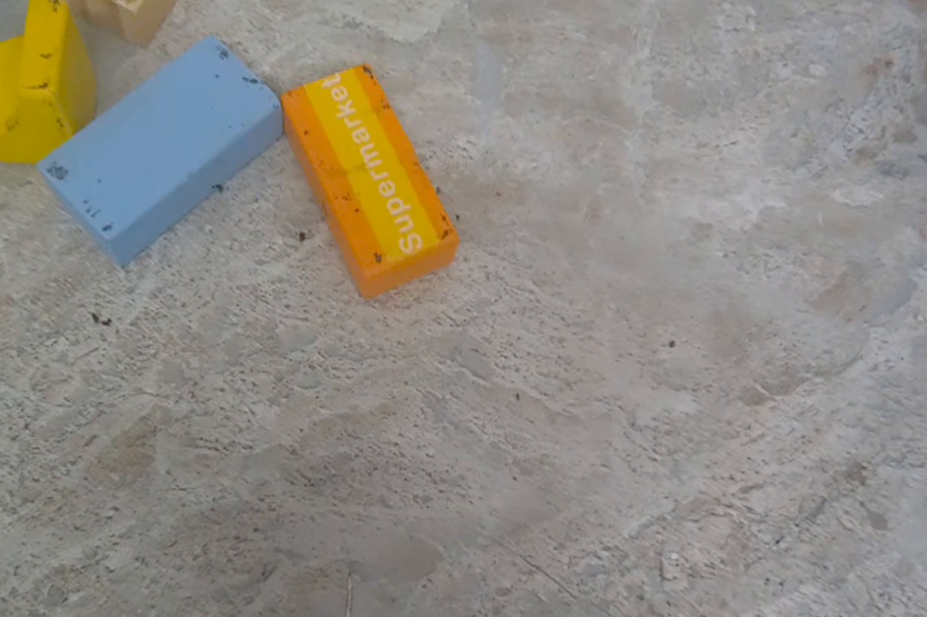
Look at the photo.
- If a bug swapped left and right in a detector, which object would it wrongly call the right one, the orange block located at (x=348, y=139) or the blue block located at (x=193, y=126)?
- the blue block
- If this photo were rotated 90 degrees clockwise, would the blue block located at (x=193, y=126) be below or above the orange block located at (x=348, y=139)?
- above
